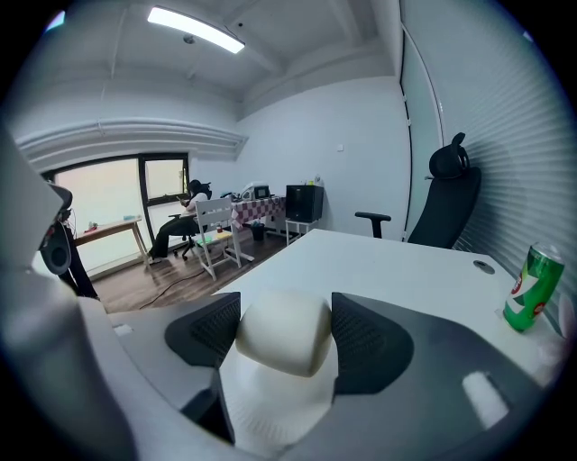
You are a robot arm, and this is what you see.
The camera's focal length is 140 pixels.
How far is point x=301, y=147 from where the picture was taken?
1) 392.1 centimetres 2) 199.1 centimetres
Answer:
2) 199.1 centimetres
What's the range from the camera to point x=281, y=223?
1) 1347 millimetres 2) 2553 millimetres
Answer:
2) 2553 millimetres
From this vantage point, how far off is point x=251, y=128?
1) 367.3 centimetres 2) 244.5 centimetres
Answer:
2) 244.5 centimetres
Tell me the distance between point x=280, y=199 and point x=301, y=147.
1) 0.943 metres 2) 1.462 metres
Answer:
1) 0.943 metres
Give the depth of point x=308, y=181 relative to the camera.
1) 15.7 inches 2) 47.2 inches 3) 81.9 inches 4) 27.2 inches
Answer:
3) 81.9 inches
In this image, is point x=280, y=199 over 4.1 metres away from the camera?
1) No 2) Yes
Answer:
1) No
